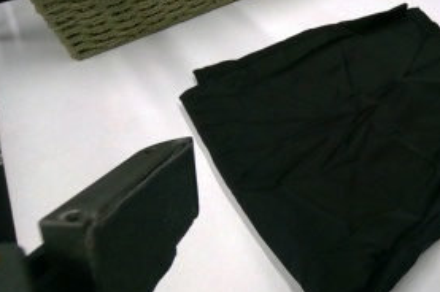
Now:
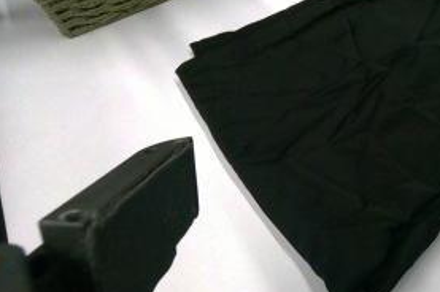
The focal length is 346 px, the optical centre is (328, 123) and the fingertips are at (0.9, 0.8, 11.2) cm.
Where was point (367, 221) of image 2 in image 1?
[353, 247]
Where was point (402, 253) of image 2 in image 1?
[384, 277]
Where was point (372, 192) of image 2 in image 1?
[359, 220]
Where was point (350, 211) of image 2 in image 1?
[338, 237]
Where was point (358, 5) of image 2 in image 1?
[351, 39]
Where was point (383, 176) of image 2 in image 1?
[369, 205]
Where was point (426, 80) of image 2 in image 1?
[411, 114]
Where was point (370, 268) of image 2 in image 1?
[355, 291]
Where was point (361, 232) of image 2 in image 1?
[348, 257]
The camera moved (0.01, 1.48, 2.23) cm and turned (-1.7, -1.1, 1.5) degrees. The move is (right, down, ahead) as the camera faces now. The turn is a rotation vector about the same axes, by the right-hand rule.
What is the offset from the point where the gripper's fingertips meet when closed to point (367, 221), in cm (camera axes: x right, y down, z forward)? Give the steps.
Match in image 1: (353, 247)
Lens distortion: small
Without the rotation = (353, 247) rotated by (1.7, 1.1, -1.5) degrees = (362, 235)
Parallax in y = 235 - 221 = 14 px
Pixels from centre = 235 - 123 = 112 px
Depth = (focal length * move down - pixels from centre * move ahead) / parallax = (346 * 1.48 - 112 * 2.23) / 14 = (512.08 - 249.76) / 14 = 262.32 / 14 = 18.7 cm
Right of the camera = (x - centre x) * depth / focal length = (367 - 328) * 18.7 / 346 = 2.1 cm
Down from the camera = (y - centre y) * depth / focal length = (221 - 123) * 18.7 / 346 = 5.3 cm
From the fingertips = (right, down, depth) - fingertips = (2.1, 5.3, 18.7) - (0.9, 0.8, 11.2) = (1.2, 4.5, 7.5) cm
Between the fingers? no
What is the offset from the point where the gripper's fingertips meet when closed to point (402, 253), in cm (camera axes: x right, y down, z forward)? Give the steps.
Match in image 1: (384, 277)
Lens distortion: small, but the parallax is too slight for a reliable depth
Estimated depth: about 18.1 cm
Right of the camera = (x - centre x) * depth / focal length = (402 - 328) * 18.1 / 346 = 3.9 cm
Down from the camera = (y - centre y) * depth / focal length = (253 - 123) * 18.1 / 346 = 6.8 cm
From the fingertips = (right, down, depth) - fingertips = (3.9, 6.8, 18.1) - (0.9, 0.8, 11.2) = (3.0, 6.0, 6.9) cm
Between the fingers? no
